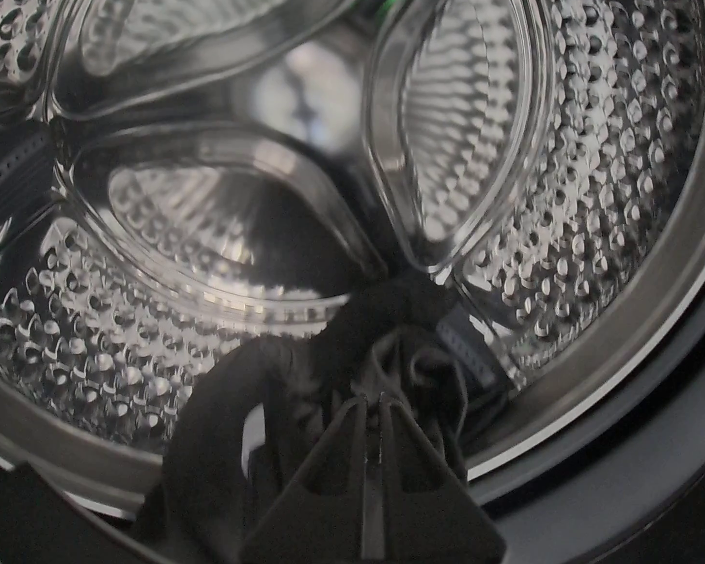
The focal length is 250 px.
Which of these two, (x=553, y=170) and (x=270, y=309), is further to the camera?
(x=270, y=309)

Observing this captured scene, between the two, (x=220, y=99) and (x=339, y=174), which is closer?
(x=220, y=99)

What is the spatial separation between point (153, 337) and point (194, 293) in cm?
7.6

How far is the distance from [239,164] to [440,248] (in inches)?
9.63

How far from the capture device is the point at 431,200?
0.265 m

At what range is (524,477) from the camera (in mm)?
88

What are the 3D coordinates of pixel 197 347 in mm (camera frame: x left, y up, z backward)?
(164, -70, -241)

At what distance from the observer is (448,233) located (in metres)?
0.299

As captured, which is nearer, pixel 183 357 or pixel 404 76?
pixel 404 76

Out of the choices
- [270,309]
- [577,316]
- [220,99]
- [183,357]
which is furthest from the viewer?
[270,309]

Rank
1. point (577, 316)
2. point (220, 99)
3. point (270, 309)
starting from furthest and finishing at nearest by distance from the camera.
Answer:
point (270, 309) → point (577, 316) → point (220, 99)

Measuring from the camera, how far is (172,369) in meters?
0.205

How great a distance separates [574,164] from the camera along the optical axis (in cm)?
17.8

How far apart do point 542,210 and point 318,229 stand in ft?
0.785

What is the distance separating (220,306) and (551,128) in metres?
0.431

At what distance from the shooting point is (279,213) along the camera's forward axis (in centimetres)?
23.0

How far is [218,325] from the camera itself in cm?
27.6

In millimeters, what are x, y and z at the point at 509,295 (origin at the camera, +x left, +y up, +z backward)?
(-170, -16, -245)

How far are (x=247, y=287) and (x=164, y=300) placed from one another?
97 mm

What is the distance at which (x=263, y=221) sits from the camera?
235 millimetres

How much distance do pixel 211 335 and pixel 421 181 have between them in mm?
283

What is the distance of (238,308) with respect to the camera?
11.73 inches

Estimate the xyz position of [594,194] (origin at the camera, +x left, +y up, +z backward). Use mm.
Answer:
(-224, 78, -164)
